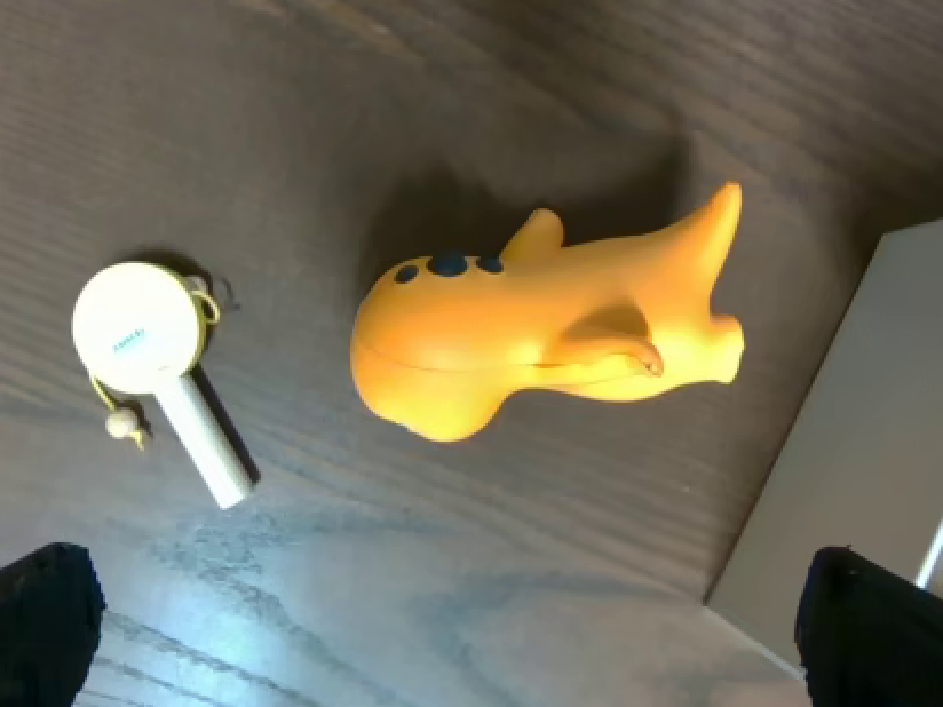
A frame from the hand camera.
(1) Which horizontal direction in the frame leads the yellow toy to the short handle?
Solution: left
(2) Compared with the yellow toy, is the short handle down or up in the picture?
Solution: down
